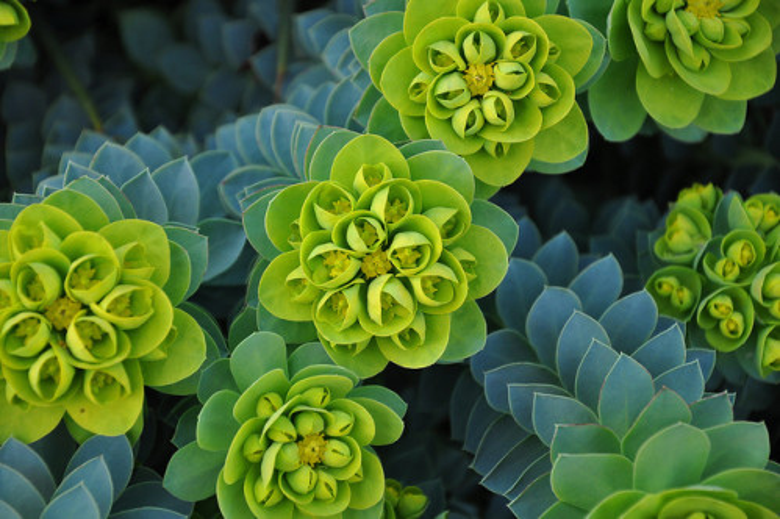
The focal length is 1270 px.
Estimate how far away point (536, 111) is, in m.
0.363
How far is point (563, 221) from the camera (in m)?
0.492
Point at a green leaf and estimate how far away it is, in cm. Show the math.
Position in the image: (590, 477)
Opposite edges: (552, 483), (632, 469)
Apparent size = √((632 - 552)² + (483 - 469)²) = 81 px
True size ≈ 2.1 cm
Distance from the camera = focal length · true size / apparent size = 1270 · 2.1 / 81 = 32.9 cm
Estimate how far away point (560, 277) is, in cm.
42.1
